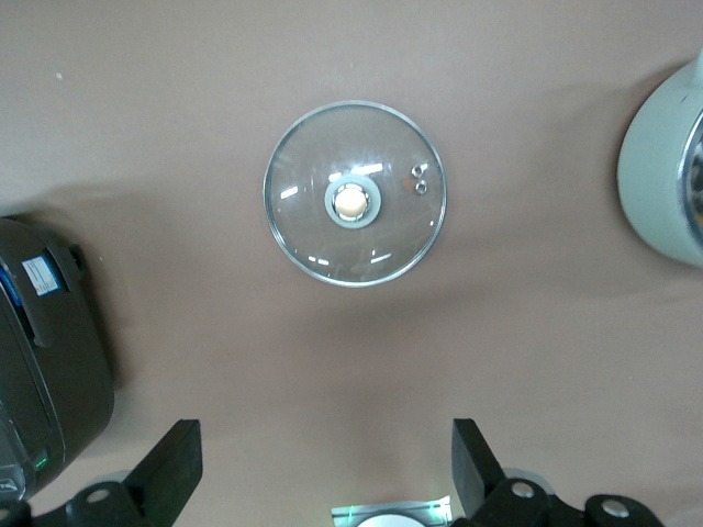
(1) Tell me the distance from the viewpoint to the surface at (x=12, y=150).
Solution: 584 mm.
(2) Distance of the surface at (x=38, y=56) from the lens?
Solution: 548 mm.
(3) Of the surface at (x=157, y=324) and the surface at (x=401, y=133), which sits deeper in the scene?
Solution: The surface at (x=157, y=324).
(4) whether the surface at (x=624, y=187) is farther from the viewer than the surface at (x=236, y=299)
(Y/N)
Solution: N.
